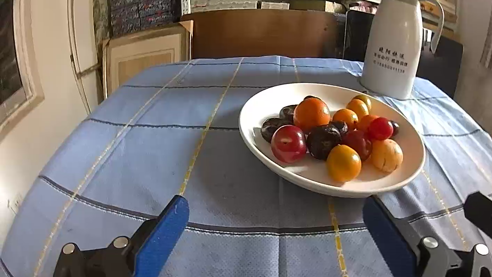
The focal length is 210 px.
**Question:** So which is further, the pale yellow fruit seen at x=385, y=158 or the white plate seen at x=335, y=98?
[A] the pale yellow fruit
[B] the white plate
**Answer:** [B]

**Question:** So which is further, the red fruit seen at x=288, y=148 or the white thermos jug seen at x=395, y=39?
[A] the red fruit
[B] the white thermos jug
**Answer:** [B]

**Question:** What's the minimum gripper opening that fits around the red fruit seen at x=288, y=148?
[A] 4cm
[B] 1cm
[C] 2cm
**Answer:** [A]

